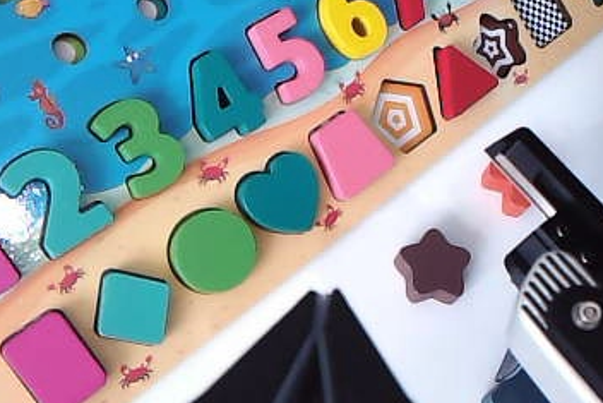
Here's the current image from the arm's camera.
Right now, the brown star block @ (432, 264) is 0.22m from the gripper tips.
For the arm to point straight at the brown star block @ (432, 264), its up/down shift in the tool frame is 0.11m down.
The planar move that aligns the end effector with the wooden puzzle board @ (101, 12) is 0.11m left and 0.00m up.
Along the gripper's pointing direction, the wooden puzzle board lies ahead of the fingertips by 0.19m.
